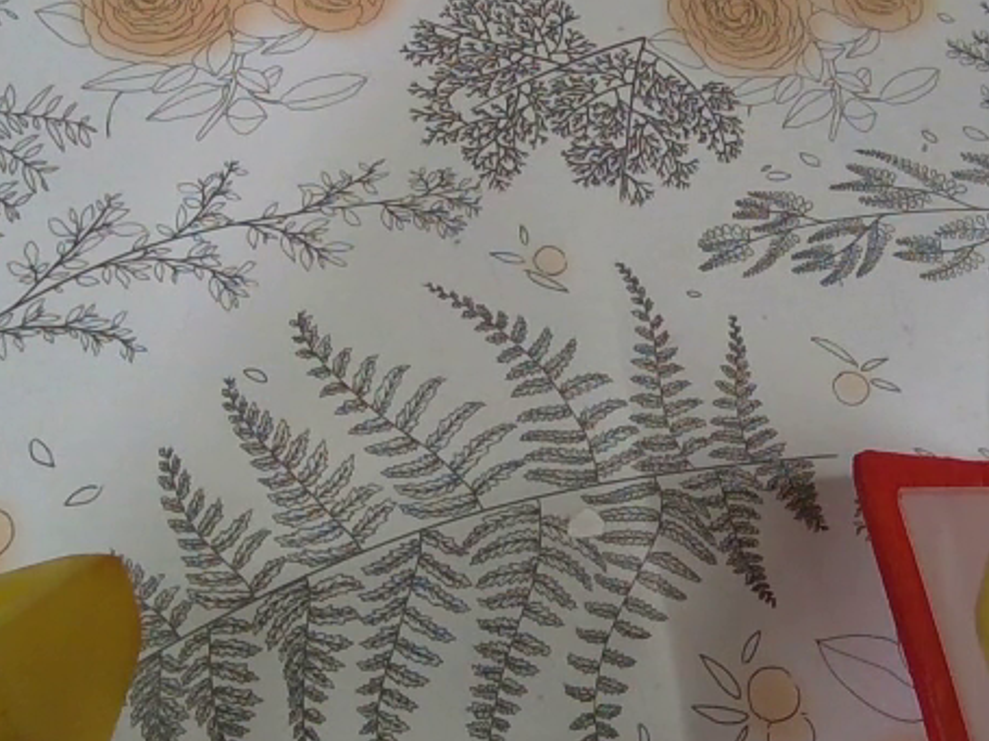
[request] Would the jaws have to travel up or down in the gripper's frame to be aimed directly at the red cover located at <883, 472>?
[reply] down
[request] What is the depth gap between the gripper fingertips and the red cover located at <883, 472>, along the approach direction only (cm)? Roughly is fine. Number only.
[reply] 7
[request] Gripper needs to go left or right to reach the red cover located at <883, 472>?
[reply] right
